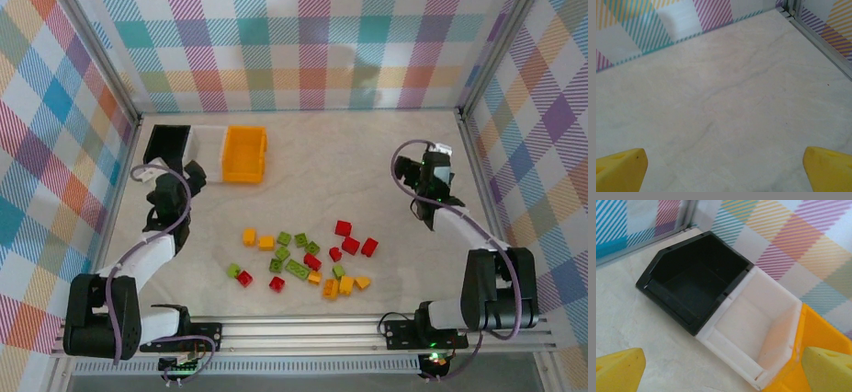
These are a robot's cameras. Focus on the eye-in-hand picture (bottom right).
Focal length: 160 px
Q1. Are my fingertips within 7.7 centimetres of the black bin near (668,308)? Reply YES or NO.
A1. NO.

